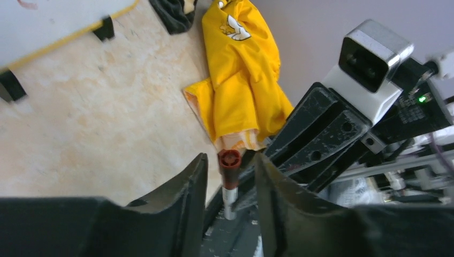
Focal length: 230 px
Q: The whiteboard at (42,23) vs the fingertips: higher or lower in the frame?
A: Higher.
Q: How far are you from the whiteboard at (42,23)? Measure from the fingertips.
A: Approx. 245 mm.
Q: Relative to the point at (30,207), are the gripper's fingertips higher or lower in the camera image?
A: Higher.
